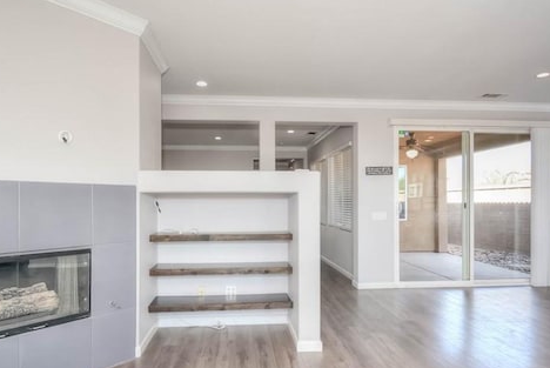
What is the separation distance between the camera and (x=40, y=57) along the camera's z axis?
89.9 inches

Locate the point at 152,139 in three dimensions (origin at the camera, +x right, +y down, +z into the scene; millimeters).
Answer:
(-1219, -435, 3198)

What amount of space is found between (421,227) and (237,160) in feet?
15.0

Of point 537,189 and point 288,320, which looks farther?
point 537,189

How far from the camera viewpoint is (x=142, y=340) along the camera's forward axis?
9.15 feet

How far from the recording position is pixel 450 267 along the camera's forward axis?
204 inches

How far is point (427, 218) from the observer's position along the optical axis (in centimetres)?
524

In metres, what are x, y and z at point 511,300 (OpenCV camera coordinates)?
(3.14, 1.56, 4.34)

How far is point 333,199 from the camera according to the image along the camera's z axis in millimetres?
6674

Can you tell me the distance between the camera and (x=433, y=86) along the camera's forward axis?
4410mm

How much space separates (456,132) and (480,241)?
1737 millimetres

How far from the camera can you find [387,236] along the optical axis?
16.3 feet

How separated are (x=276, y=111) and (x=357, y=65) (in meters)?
1.52

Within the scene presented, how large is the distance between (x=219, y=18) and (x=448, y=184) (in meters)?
4.28

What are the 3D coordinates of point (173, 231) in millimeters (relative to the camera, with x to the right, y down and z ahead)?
(-1088, 507, 3397)

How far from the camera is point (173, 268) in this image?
309 cm

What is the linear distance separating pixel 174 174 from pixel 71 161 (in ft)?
2.64

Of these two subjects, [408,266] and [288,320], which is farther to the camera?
[408,266]

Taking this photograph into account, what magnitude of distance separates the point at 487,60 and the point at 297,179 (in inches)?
98.3

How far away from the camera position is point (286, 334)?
125 inches

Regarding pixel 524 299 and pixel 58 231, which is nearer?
pixel 58 231

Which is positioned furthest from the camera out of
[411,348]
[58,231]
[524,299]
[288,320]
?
[524,299]

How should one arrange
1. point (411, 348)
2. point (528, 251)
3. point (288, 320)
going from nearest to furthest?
point (411, 348) < point (288, 320) < point (528, 251)
